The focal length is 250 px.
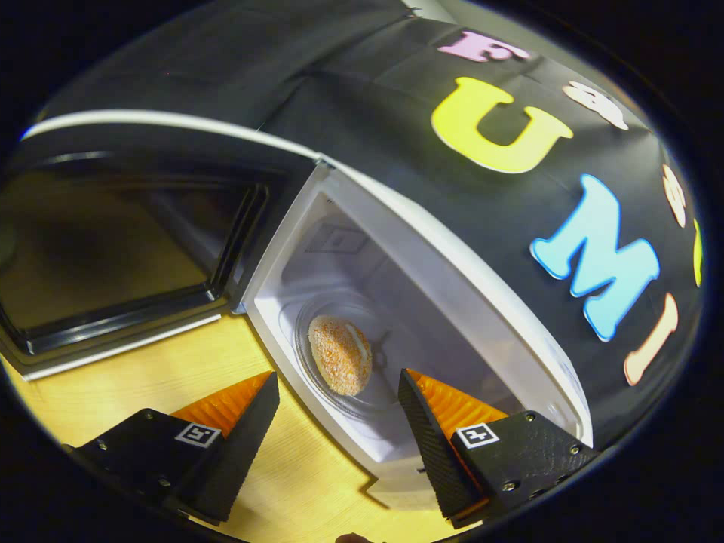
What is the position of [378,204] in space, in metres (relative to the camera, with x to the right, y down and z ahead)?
(0.014, -0.061, 0.185)

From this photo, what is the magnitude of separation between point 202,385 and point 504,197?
0.641 metres

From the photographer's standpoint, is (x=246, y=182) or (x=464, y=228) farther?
(x=464, y=228)

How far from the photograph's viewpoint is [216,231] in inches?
7.31

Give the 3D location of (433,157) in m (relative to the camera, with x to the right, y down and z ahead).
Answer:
(0.182, -0.319, 0.518)

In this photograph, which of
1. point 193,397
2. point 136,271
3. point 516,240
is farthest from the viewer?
point 516,240

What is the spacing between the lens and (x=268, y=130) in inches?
25.32

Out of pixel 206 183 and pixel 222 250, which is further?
pixel 222 250

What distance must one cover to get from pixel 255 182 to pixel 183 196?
6.2cm

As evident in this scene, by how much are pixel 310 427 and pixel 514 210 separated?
0.578m

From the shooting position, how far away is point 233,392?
0.099 meters

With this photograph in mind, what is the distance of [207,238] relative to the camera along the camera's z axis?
0.183m

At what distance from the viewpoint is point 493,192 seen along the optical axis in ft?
1.514

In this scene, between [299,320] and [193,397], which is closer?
[193,397]

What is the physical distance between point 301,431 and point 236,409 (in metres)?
0.182

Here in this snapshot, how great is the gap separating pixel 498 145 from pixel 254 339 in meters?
0.657

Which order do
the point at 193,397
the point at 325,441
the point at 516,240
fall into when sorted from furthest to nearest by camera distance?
the point at 516,240 > the point at 325,441 > the point at 193,397

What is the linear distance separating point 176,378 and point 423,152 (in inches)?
26.81

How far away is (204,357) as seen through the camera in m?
0.212

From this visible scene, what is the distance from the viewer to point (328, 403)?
22.5cm

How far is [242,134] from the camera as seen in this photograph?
0.124 meters

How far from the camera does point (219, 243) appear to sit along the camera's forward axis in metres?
0.200

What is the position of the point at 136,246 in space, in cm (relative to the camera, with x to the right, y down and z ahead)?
(-16.8, -2.3, 12.0)
